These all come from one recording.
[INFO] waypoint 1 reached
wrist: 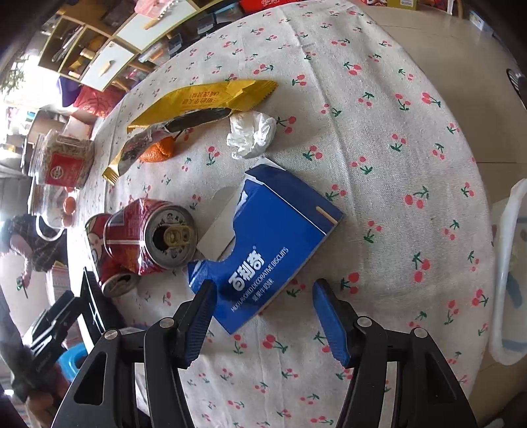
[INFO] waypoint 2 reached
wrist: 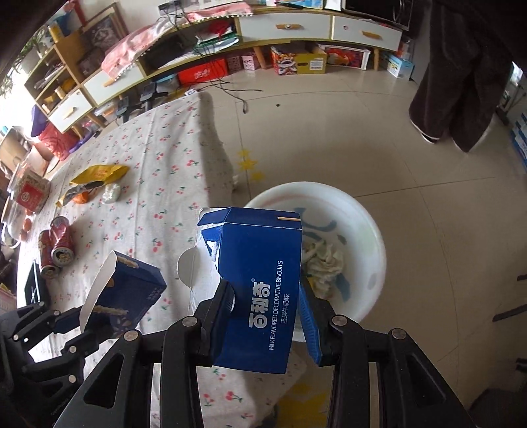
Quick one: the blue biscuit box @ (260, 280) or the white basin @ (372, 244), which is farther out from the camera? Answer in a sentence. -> Comparing the white basin @ (372, 244) with the blue biscuit box @ (260, 280), the object at greater depth is the white basin.
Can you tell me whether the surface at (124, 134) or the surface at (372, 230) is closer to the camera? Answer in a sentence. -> Of the surface at (124, 134) and the surface at (372, 230), the shallower in depth is the surface at (372, 230).
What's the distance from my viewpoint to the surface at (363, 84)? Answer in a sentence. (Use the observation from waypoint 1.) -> From the lens, the surface at (363, 84) is about 10.5 cm away.
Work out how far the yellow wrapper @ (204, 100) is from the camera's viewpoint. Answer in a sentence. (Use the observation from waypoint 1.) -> The depth of the yellow wrapper @ (204, 100) is 13.9 cm.
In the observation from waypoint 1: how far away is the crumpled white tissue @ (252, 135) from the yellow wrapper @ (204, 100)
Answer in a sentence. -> The distance of the yellow wrapper @ (204, 100) from the crumpled white tissue @ (252, 135) is about 6.7 cm.
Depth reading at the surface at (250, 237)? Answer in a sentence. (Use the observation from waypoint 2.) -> The surface at (250, 237) sits 11.2 cm from the camera.
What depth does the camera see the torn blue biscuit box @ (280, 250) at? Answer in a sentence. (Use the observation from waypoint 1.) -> Looking through the camera, the torn blue biscuit box @ (280, 250) is about 10.7 cm away.
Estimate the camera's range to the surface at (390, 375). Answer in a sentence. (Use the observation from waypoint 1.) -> Along the camera's viewing axis, the surface at (390, 375) is 9.0 cm out.
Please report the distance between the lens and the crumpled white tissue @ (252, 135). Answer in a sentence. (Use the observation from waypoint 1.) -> Seen from the camera, the crumpled white tissue @ (252, 135) lies at a depth of 12.0 cm.
